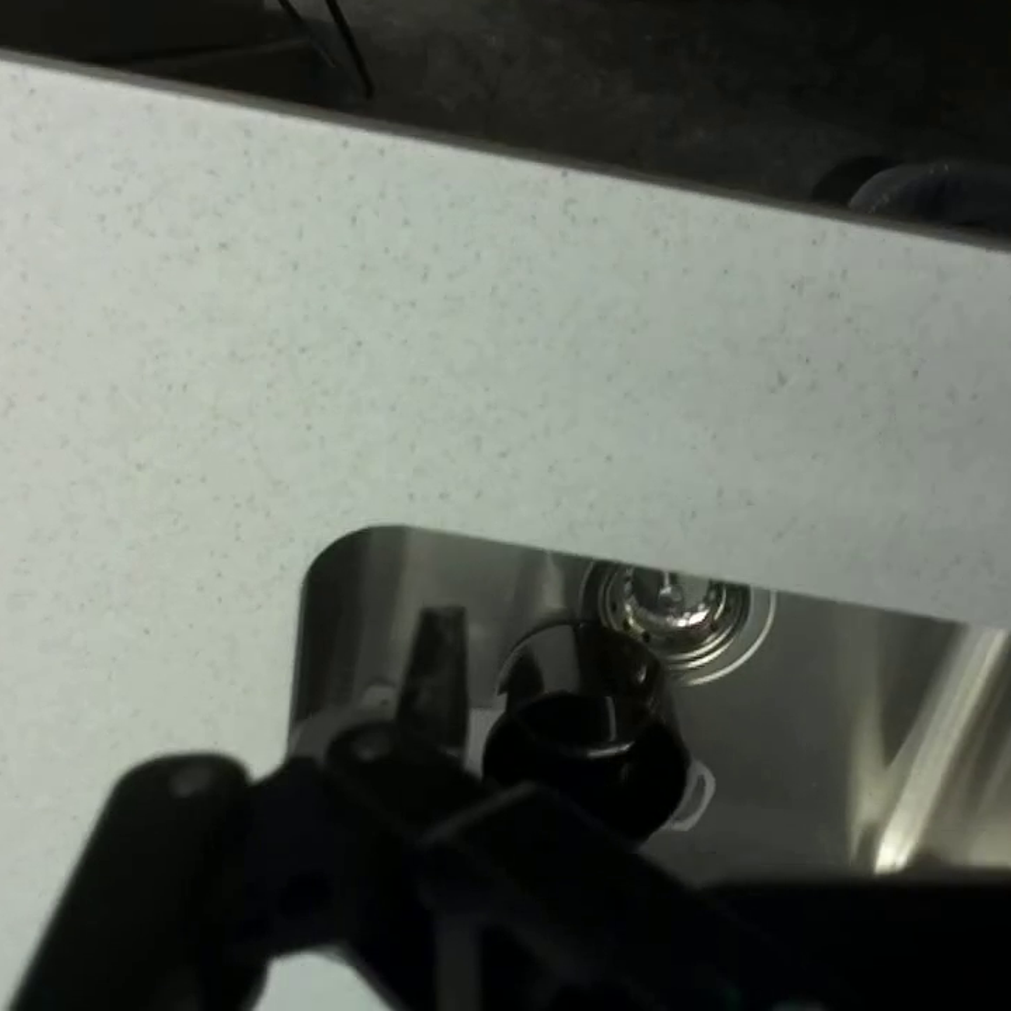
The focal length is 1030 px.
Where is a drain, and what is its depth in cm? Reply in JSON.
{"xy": [701, 619], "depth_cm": 62.5}
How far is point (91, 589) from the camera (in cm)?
44.3
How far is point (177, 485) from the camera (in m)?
0.42
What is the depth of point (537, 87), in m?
0.93
